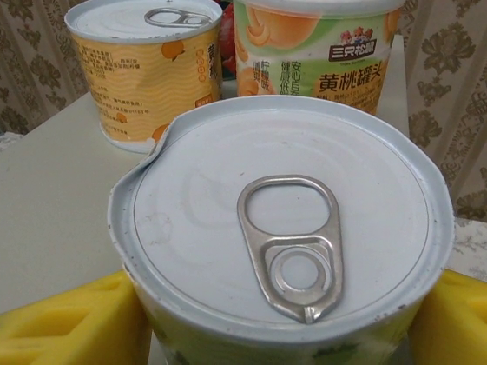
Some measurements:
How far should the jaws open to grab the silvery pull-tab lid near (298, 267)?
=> 1.7cm.
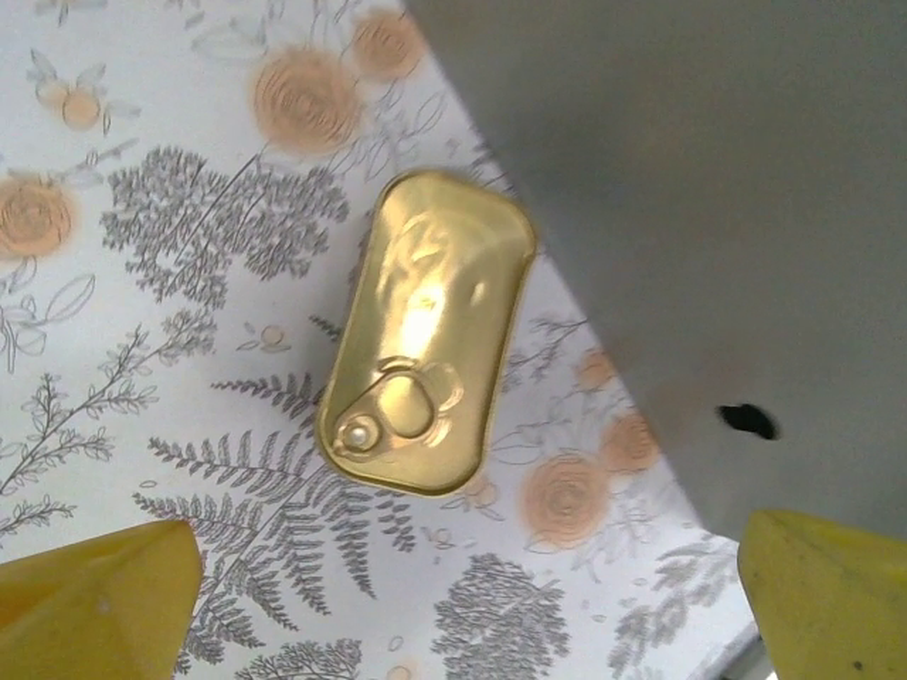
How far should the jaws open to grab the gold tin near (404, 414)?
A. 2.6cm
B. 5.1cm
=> B
